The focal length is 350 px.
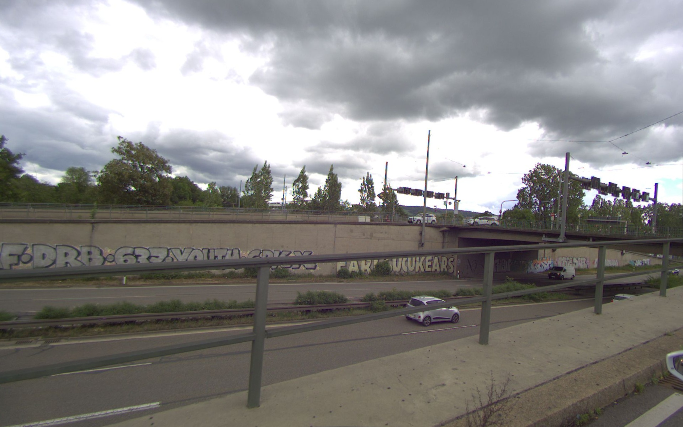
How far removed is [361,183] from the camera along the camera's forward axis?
2192 inches

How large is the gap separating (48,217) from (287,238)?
62.8ft

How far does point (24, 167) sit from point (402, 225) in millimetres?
40008

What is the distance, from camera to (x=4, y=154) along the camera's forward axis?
32.9 metres

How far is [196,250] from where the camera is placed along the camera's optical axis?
1237 inches

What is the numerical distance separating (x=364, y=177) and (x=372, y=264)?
17.7 m

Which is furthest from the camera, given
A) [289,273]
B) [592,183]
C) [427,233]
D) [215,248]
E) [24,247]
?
[427,233]

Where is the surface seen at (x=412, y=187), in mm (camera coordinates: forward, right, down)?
(68757, 13440, -5341)

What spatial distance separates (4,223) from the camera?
24867 millimetres

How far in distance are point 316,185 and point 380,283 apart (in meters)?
34.1

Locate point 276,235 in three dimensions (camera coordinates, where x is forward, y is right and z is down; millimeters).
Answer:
(35397, -6781, 1834)

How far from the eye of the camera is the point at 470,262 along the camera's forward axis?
50.8 metres

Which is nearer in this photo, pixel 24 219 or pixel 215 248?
pixel 24 219

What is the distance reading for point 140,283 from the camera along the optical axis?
26.3 m

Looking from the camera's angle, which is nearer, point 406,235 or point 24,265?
point 24,265

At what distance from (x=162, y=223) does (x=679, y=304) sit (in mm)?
32165

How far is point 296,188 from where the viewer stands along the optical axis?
48.3 meters

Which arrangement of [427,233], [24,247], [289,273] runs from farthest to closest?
[427,233] > [289,273] > [24,247]

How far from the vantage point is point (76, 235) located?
88.3 feet

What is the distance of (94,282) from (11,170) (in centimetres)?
1754

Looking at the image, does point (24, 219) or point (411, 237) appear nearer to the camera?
point (24, 219)

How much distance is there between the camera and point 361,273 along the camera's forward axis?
39.3m

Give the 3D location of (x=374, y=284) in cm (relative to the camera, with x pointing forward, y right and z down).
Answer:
(3390, 291, 631)
